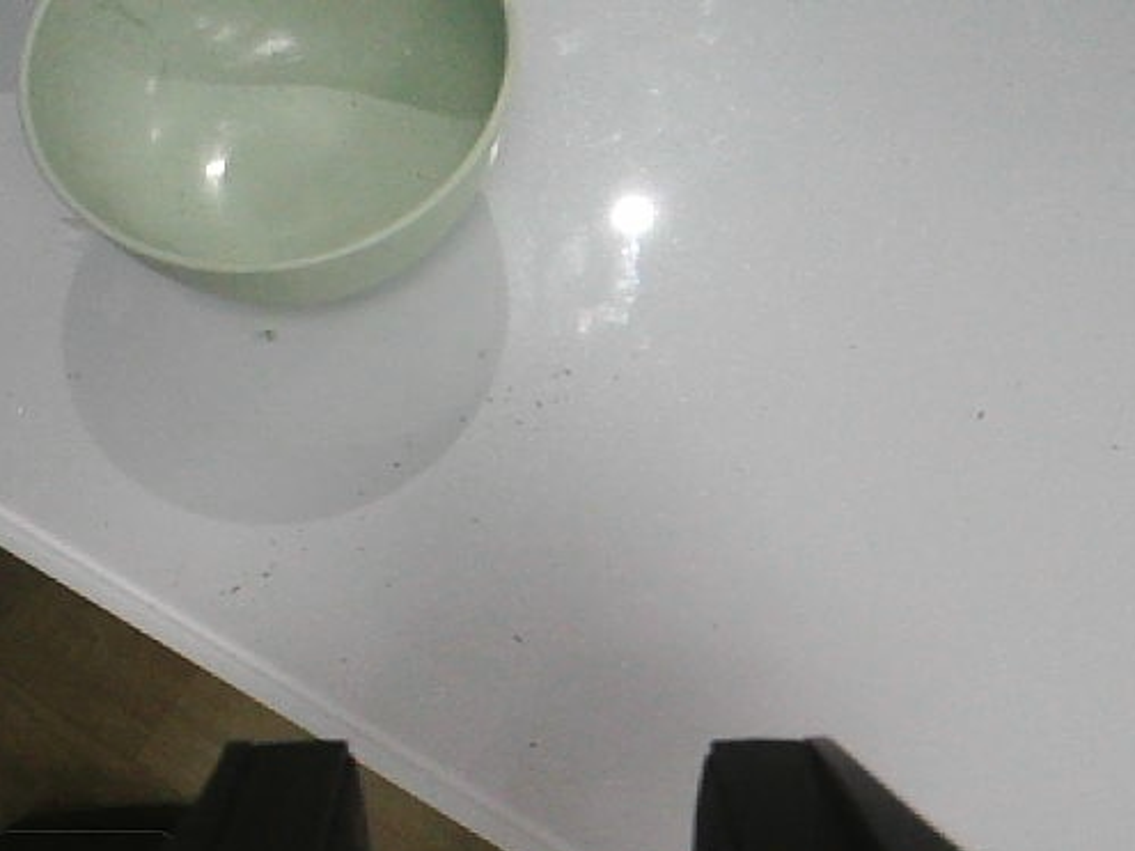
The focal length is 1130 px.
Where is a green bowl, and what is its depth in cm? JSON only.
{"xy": [294, 147], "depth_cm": 35.6}
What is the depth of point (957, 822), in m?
0.293
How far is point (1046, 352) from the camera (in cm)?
33.2
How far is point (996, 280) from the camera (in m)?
0.340
